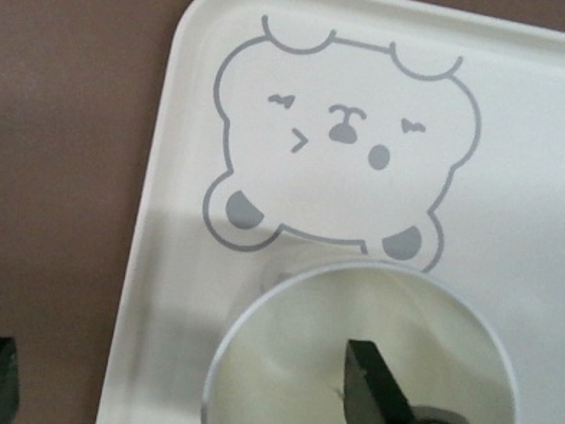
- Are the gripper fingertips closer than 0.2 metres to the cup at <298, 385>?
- yes
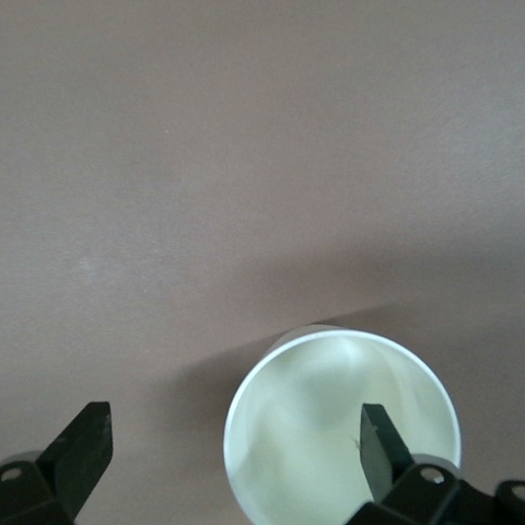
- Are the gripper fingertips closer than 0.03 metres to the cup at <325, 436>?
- no
